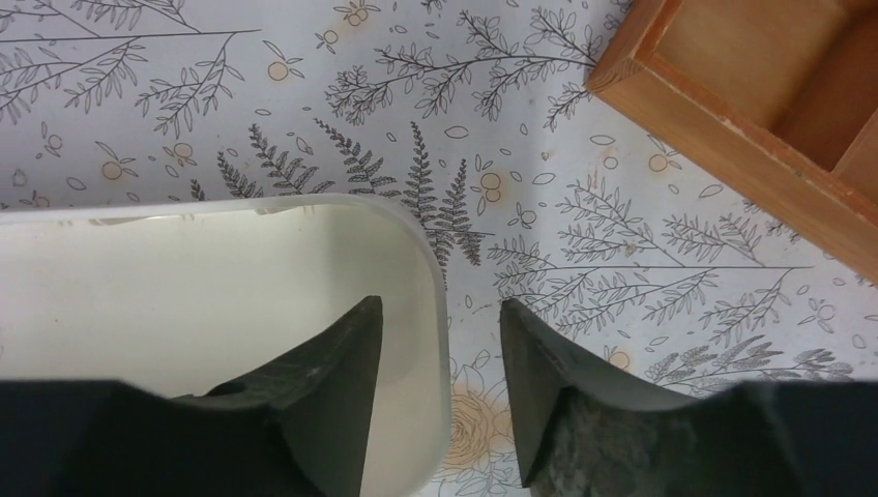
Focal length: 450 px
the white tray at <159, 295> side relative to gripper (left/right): Left
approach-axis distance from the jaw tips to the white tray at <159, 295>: 3.5 centimeters
